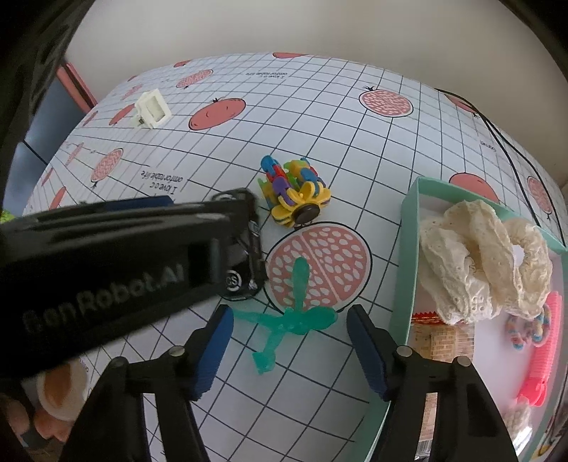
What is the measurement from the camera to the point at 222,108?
0.21 m

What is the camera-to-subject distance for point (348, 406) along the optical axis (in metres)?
0.10

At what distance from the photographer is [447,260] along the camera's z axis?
0.09 meters

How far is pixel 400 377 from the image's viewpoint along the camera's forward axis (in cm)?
6.2

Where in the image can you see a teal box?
[405, 256]

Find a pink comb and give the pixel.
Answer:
(543, 351)

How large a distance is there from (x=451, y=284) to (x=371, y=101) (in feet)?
0.71

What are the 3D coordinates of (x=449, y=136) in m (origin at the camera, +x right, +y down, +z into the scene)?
(0.179, -0.127, 0.168)

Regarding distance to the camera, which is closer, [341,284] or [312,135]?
[341,284]

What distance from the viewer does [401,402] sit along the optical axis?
49mm

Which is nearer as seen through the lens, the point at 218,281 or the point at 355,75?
the point at 218,281

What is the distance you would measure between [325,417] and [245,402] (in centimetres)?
5.0

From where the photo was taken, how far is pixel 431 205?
0.13 meters

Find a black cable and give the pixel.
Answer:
(507,141)

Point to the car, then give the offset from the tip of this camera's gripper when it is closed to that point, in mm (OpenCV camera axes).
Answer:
(241, 277), offset (-26, -22, -14)

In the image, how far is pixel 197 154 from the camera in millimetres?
187

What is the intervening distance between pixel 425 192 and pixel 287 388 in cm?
15.4

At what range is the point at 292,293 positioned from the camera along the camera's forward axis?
0.435 feet

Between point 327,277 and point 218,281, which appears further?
point 327,277

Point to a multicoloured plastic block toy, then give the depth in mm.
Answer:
[292, 193], 115 mm

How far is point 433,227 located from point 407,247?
0.02 m

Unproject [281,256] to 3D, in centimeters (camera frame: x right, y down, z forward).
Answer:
(-0.4, 0.3, 14.2)
